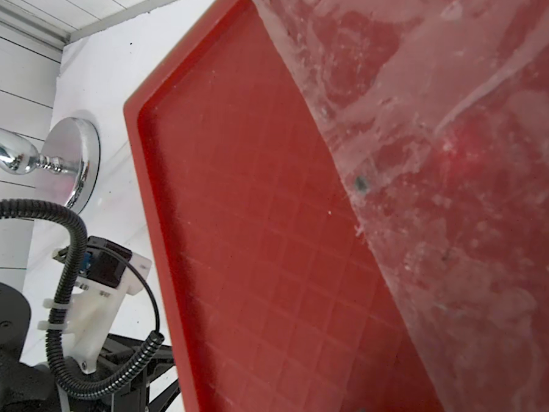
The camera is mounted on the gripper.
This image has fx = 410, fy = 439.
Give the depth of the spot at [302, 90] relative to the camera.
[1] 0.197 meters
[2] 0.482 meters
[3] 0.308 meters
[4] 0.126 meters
4
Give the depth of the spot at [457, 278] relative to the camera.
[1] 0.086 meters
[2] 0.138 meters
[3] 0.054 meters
1
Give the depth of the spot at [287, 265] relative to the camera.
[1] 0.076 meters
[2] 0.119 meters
2
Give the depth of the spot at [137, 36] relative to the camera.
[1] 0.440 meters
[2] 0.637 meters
2
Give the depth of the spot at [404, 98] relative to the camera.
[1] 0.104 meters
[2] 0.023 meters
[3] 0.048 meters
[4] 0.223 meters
1
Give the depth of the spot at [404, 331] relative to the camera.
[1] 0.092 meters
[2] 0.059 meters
1
